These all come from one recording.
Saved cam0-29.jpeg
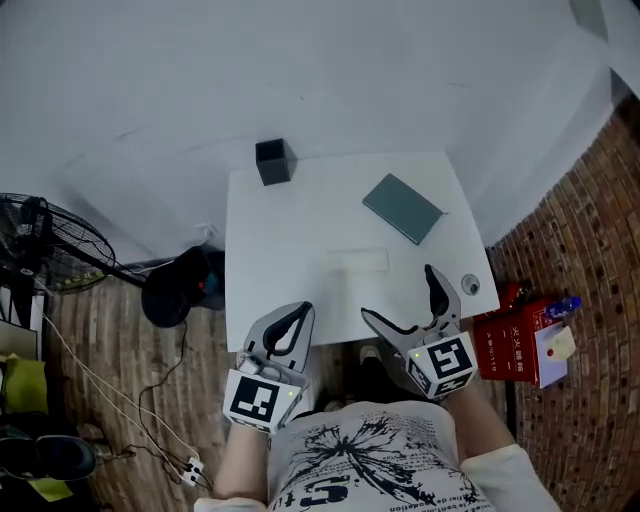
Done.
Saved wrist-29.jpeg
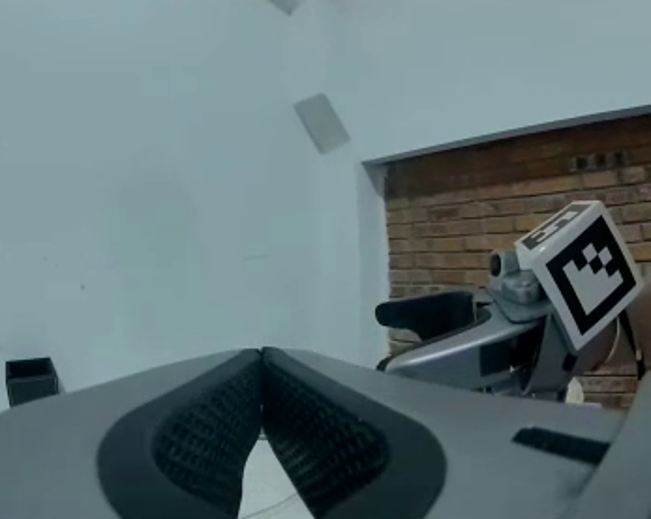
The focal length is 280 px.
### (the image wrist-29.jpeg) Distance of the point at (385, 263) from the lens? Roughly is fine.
1263 mm.

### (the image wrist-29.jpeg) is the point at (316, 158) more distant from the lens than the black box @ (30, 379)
Yes.

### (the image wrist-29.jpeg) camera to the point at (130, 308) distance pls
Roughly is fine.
548 mm.

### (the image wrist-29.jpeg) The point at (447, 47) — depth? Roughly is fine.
947 mm.

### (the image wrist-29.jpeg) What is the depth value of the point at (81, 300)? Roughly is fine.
459 mm.

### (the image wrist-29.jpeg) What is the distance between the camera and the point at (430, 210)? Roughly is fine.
1175 mm.

